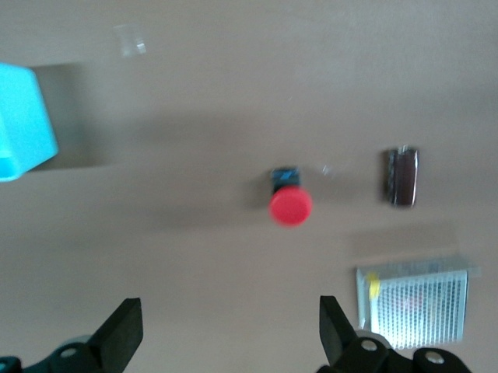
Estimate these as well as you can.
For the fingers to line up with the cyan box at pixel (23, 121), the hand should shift 21.4 cm to the left.
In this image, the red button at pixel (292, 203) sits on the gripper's right.
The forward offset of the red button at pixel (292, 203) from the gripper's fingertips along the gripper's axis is 11.9 cm.
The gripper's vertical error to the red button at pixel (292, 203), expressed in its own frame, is 3.9 cm up.
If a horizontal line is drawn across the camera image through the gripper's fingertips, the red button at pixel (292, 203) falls above it.
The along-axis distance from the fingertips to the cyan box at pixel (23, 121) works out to 14.0 cm.
